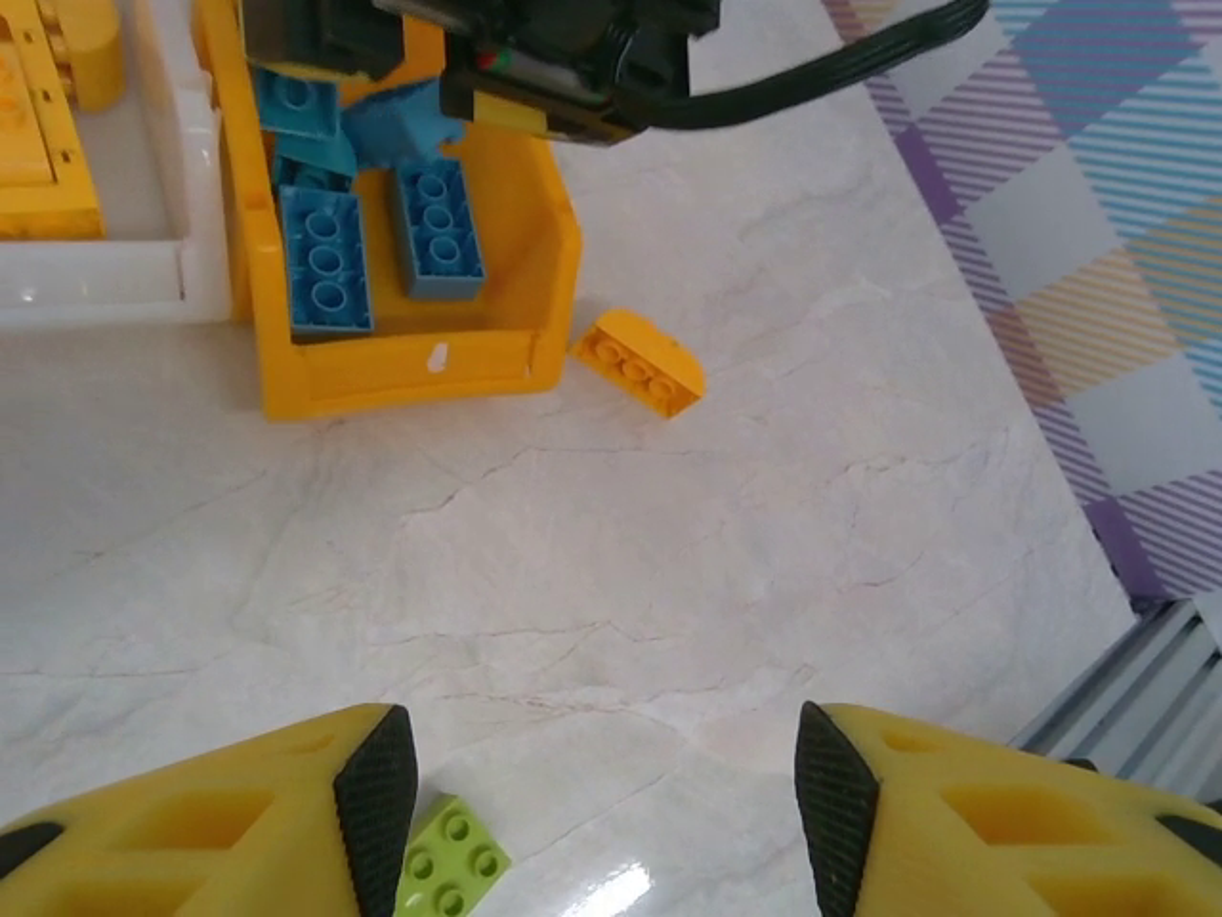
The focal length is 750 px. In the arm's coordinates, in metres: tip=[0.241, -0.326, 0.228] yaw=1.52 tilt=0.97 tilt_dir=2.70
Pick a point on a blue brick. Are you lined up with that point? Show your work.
Blue brick: pixel (430, 209)
Going straight down, the gripper lands at: (313, 771)
Offset right in the picture ≈ 0.011 m
Offset up in the picture ≈ 0.225 m
Picture right, in the arm's axes = (cos(yaw), sin(yaw)) = (cos(1.52), sin(1.52)) = (0.051, 0.999)
Picture up, in the arm's axes = (-sin(yaw), cos(yaw)) = (-0.999, 0.051)
Move = offset right × picture right + offset up × picture up = 0.011 × (0.051, 0.999) + 0.225 × (-0.999, 0.051) = (-0.224, 0.022) m
Target = tip + move = (0.241, -0.326) + (-0.224, 0.022) = (0.017, -0.304) m
Length of the move = √((-0.224)² + 0.022²) = 0.225 m
Lined up (within 0.02 m)? 0.225 ≥ 0.02, so no
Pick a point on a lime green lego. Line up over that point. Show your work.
Lime green lego: pixel (455, 860)
Going straight down, the gripper lands at: (313, 771)
Offset right in the picture ≈ 0.047 m
Offset up in the picture ≈ -0.028 m
Picture right, in the arm's axes = (cos(yaw), sin(yaw)) = (cos(1.52), sin(1.52)) = (0.051, 0.999)
Picture up, in the arm's axes = (-sin(yaw), cos(yaw)) = (-0.999, 0.051)
Move = offset right × picture right + offset up × picture up = 0.047 × (0.051, 0.999) + (-0.028) × (-0.999, 0.051) = (0.030, 0.046) m
Target = tip + move = (0.241, -0.326) + (0.030, 0.046) = (0.271, -0.280) m
Length of the move = √(0.030² + 0.046²) = 0.055 m
Already lined up (within 0.02 m)? 0.055 ≥ 0.02, so no
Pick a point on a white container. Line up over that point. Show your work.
White container: pixel (159, 268)
Going straight down, the gripper lands at: (313, 771)
Offset right in the picture ≈ -0.079 m
Offset up in the picture ≈ 0.154 m
Picture right, in the arm's axes = (cos(yaw), sin(yaw)) = (cos(1.52), sin(1.52)) = (0.051, 0.999)
Picture up, in the arm's axes = (-sin(yaw), cos(yaw)) = (-0.999, 0.051)
Move = offset right × picture right + offset up × picture up = -0.079 × (0.051, 0.999) + 0.154 × (-0.999, 0.051) = (-0.158, -0.071) m
Target = tip + move = (0.241, -0.326) + (-0.158, -0.071) = (0.083, -0.397) m
Length of the move = √((-0.158)² + (-0.071)²) = 0.173 m
Already lined up (within 0.02 m)? 0.173 ≥ 0.02, so no
